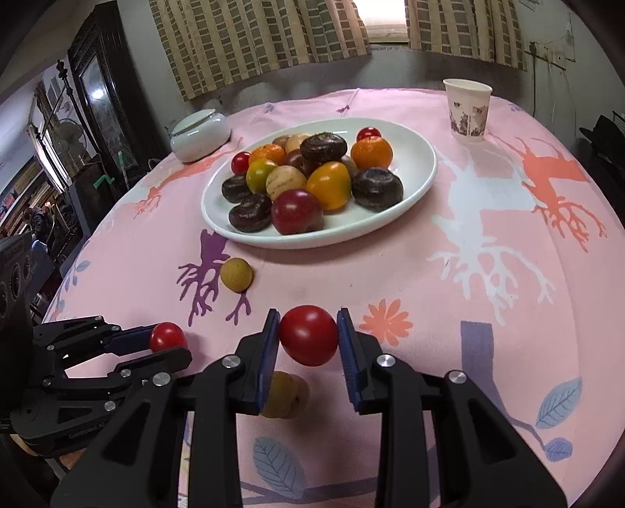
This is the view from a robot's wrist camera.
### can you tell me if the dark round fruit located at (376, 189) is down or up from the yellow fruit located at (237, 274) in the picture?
up

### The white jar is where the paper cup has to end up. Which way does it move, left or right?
left

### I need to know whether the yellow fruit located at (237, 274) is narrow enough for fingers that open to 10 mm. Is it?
no

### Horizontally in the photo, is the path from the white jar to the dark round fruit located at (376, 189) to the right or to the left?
right

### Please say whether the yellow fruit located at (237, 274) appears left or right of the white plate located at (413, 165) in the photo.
left

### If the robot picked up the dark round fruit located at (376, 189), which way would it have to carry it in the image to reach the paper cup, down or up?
up

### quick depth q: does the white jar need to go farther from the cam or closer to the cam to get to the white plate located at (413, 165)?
closer

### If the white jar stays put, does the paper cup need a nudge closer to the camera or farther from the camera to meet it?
farther

